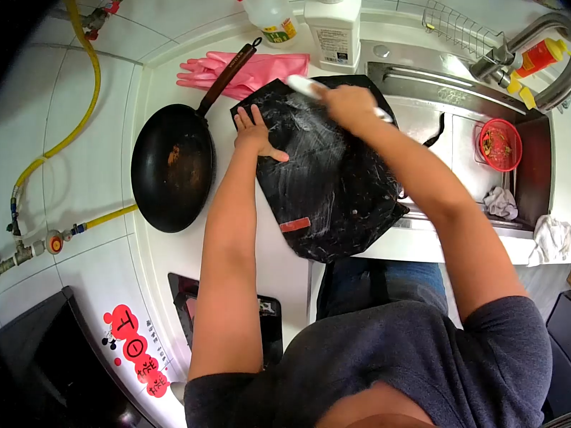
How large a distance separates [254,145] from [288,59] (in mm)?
249

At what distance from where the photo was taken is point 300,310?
53.9 cm

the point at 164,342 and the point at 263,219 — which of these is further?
the point at 164,342

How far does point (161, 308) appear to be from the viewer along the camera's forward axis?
715 millimetres

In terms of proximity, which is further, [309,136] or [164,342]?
[164,342]

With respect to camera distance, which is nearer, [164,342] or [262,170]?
[262,170]

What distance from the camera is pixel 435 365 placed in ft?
0.41

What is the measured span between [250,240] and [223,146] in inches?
11.61

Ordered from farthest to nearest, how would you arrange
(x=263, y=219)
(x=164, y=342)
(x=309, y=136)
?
1. (x=164, y=342)
2. (x=263, y=219)
3. (x=309, y=136)

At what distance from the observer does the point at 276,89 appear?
0.45 m

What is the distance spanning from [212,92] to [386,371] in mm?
563

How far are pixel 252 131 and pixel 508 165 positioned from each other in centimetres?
81.6

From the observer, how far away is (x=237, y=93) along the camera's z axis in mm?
467

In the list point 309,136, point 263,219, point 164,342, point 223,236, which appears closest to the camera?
point 223,236

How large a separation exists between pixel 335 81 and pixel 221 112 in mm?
296

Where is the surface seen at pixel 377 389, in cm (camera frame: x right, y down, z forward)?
(7.9, 16.0, 13.7)

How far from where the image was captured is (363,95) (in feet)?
1.05

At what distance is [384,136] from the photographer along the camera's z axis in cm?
29.7

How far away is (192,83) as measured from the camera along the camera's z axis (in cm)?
48.5

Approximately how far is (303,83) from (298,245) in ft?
1.19

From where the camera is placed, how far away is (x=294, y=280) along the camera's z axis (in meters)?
0.52

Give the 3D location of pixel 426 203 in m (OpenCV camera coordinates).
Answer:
(0.191, -0.016, 0.253)

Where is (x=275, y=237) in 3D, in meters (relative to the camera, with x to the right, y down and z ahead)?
(-0.024, 0.056, 0.511)
